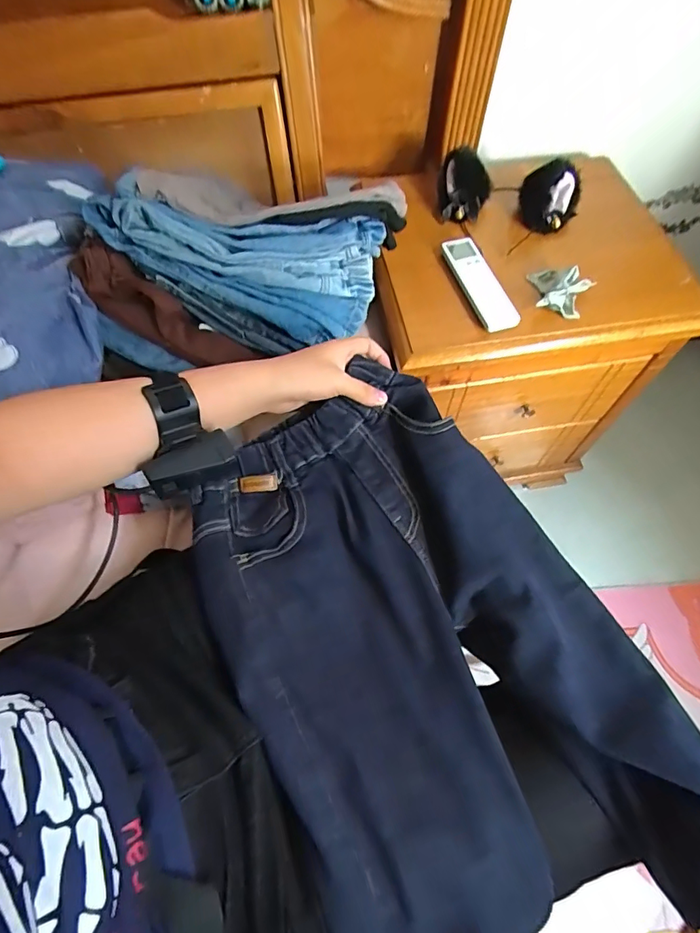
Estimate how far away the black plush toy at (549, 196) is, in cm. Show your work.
Edges: (550, 160), (550, 233)
True size across the view: about 11.1 cm
Size in pixels = 233 - 160 = 73 px
Focal length: about 480 px
Distance = focal length * true size / size in pixels = 480 * 11.1 / 73 = 73.0 cm
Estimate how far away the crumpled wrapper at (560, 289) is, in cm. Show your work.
Edges: (528, 282), (594, 282)
True size across the view: about 9.3 cm
Size in pixels = 594 - 528 = 66 px
Distance = focal length * true size / size in pixels = 480 * 9.3 / 66 = 67.6 cm
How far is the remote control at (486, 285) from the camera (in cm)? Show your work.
Edges: (450, 240), (507, 330)
True size across the view: about 15.0 cm
Size in pixels = sqrt((507 - 450)^2 + (330 - 240)^2) = 107 px
Distance = focal length * true size / size in pixels = 480 * 15.0 / 107 = 67.3 cm
